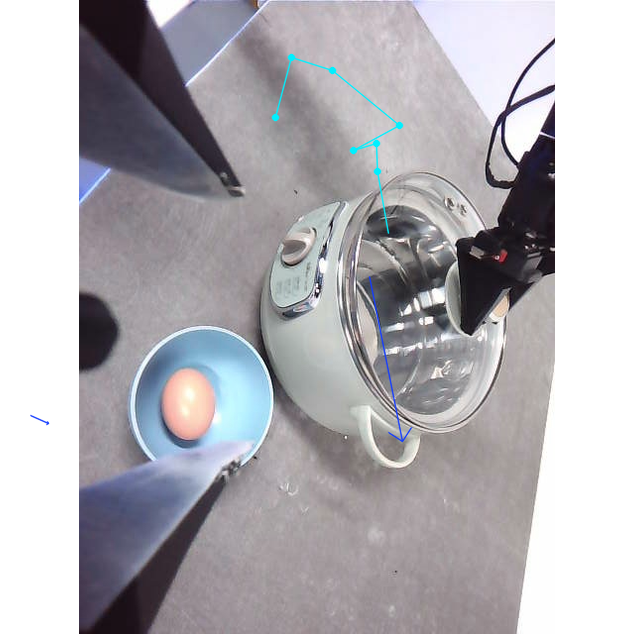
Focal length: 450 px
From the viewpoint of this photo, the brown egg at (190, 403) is 14.3 inches away.
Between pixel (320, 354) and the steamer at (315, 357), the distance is 0.3 inches.
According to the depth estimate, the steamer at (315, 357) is 14.9 inches from the camera.
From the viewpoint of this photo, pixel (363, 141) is 24.0 inches away.
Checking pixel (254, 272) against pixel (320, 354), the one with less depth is pixel (320, 354).
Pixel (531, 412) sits 30.6 inches from the camera.
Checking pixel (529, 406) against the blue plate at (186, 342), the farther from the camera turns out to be pixel (529, 406).
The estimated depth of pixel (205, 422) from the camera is 14.5 inches.
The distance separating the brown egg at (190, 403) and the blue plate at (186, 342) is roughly 2.0 inches.
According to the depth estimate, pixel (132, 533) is 3.5 inches from the camera.
